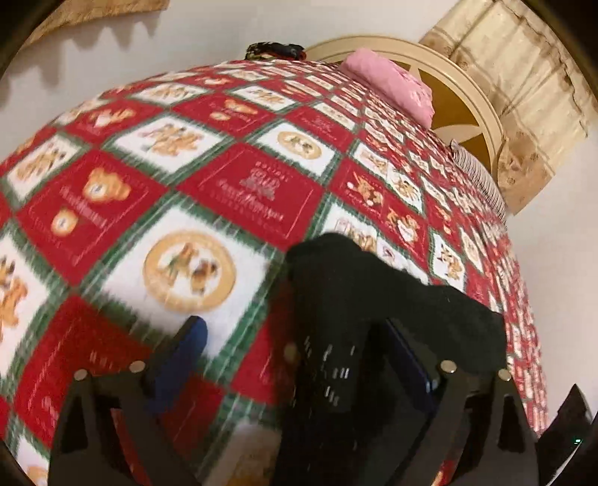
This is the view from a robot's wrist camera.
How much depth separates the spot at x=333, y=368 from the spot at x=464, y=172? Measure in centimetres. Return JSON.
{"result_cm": 86.6}

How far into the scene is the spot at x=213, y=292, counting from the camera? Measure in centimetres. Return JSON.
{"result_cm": 12.2}

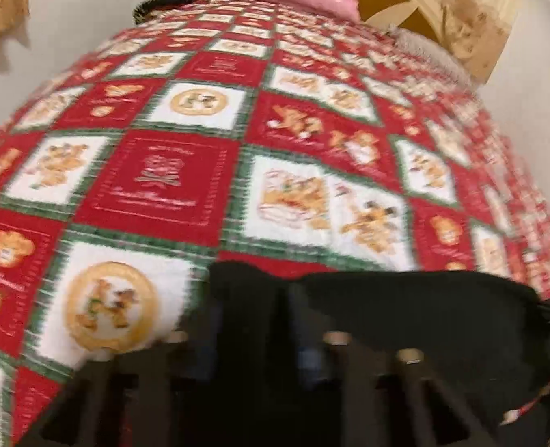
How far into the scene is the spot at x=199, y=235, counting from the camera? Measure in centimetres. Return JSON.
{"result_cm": 14.1}

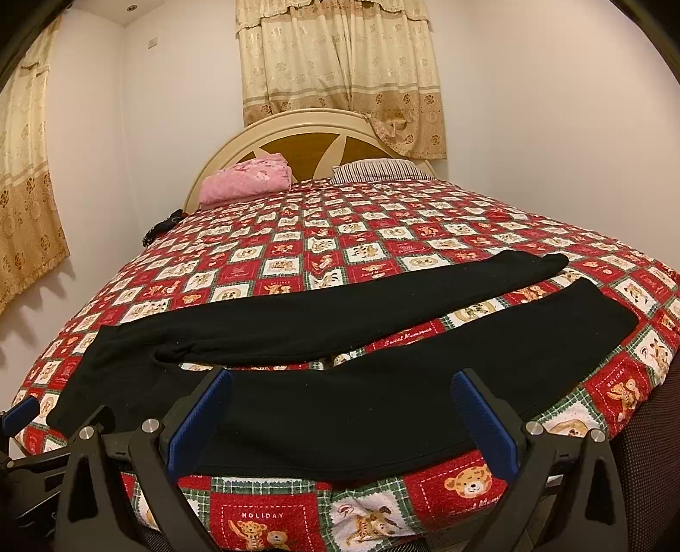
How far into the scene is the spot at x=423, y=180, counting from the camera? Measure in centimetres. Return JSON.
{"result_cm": 146.2}

